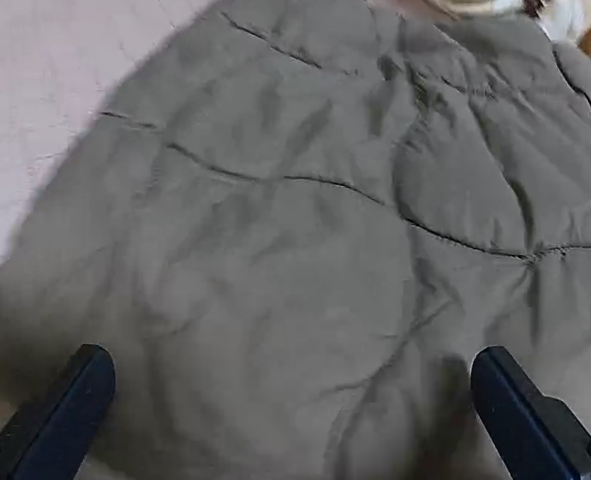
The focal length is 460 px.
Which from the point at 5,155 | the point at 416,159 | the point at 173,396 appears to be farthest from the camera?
the point at 5,155

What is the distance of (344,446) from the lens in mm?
112

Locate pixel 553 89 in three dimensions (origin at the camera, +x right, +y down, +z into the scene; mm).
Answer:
(129, -73, 194)

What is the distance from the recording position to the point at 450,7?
0.54m

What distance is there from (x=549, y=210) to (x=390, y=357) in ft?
0.28

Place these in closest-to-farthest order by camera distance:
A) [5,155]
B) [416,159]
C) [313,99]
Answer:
[416,159], [313,99], [5,155]

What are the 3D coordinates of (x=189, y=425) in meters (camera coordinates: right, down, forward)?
(-0.028, 0.049, 0.112)

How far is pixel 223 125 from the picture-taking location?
0.556ft

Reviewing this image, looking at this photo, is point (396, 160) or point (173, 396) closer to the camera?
point (173, 396)

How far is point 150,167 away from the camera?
155 mm

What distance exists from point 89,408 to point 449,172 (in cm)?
13.8

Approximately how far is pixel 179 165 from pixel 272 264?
2.03 inches

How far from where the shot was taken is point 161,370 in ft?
0.38

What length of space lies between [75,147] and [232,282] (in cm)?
8.6

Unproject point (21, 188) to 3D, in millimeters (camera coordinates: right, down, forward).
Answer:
(-160, -28, 232)

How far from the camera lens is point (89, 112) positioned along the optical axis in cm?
29.6

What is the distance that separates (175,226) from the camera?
13.9cm

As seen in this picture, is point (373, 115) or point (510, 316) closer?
point (510, 316)

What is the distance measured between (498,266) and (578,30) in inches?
23.99

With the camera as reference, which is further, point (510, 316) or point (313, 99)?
point (313, 99)

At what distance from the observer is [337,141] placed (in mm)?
167

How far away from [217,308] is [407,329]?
0.176ft

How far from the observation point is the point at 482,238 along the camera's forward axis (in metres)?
0.14
